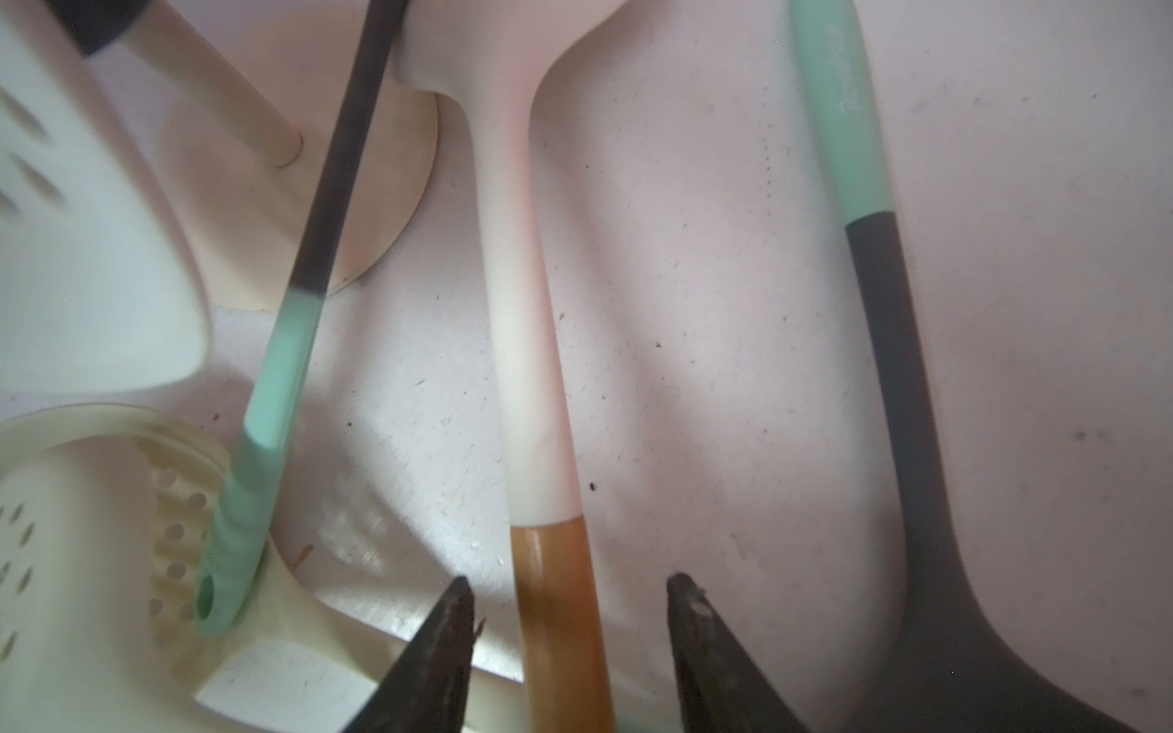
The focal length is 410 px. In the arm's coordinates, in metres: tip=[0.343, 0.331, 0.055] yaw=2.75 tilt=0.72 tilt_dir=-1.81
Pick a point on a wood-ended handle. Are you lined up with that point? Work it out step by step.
Wood-ended handle: at (552, 634)
Going straight down, the gripper lands at: (569, 599)
Offset right in the picture ≈ -0.003 m
Offset up in the picture ≈ -0.004 m
Picture right, in the arm's axes = (cos(yaw), sin(yaw)) = (cos(2.75), sin(2.75)) = (-0.924, 0.382)
Picture up, in the arm's axes = (-sin(yaw), cos(yaw)) = (-0.382, -0.924)
Move = offset right * picture right + offset up * picture up = -0.003 * (-0.924, 0.382) + (-0.004) * (-0.382, -0.924) = (0.004, 0.003) m
Goal = tip + move = (0.343, 0.331) + (0.004, 0.003) = (0.347, 0.334) m
Length of the move = sqrt(0.004^2 + 0.003^2) = 0.005 m
Lined up (within 0.02 m)? 0.005 < 0.02, so yes
